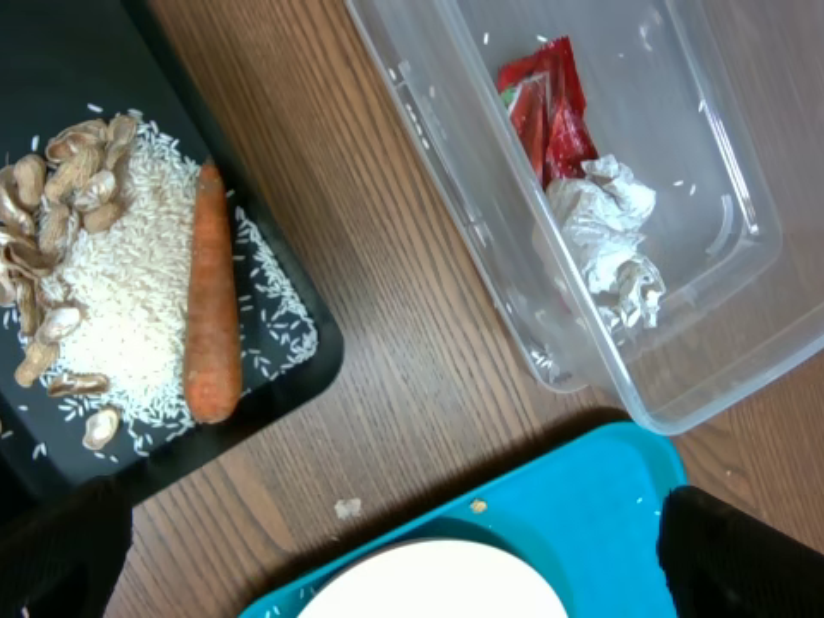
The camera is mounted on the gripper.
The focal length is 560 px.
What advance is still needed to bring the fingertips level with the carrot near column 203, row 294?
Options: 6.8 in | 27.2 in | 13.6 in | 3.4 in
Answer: 6.8 in
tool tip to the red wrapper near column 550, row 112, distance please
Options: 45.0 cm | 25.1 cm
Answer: 25.1 cm
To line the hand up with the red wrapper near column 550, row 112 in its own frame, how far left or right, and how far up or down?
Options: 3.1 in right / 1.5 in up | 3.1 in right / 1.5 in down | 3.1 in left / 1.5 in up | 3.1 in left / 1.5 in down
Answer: 3.1 in right / 1.5 in up
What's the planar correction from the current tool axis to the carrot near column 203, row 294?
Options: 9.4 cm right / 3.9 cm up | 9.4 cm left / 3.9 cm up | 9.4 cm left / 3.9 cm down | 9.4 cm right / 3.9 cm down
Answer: 9.4 cm left / 3.9 cm down
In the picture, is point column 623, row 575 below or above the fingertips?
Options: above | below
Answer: below
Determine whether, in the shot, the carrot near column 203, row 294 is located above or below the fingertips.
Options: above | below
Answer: above
